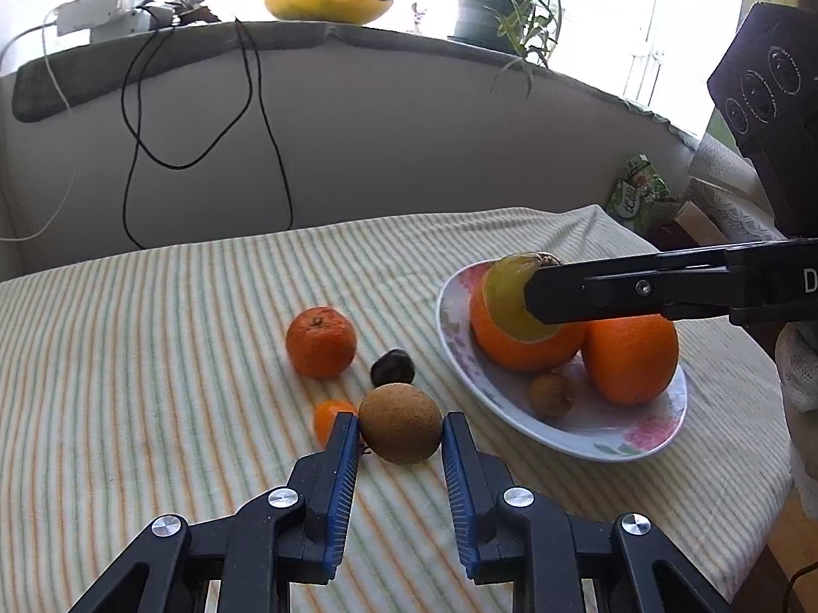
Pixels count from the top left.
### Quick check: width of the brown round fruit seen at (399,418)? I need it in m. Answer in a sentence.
I'd put it at 0.025 meters.

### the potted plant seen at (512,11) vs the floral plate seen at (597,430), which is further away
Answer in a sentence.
The potted plant is the farther one.

